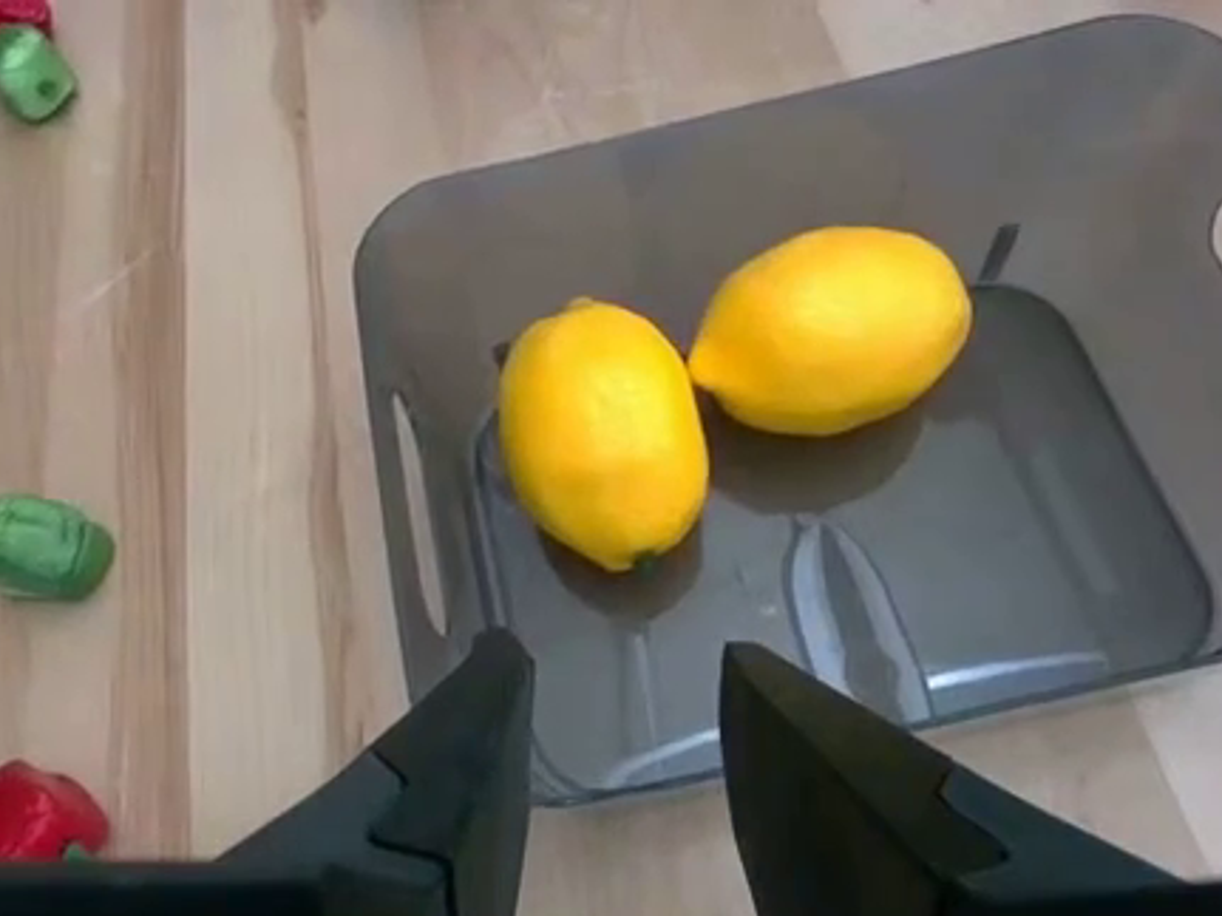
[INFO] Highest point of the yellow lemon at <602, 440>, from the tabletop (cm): 5.2
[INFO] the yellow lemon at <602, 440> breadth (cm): 4.7
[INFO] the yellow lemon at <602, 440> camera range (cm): 20.9
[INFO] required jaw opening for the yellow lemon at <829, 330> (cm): 6.4
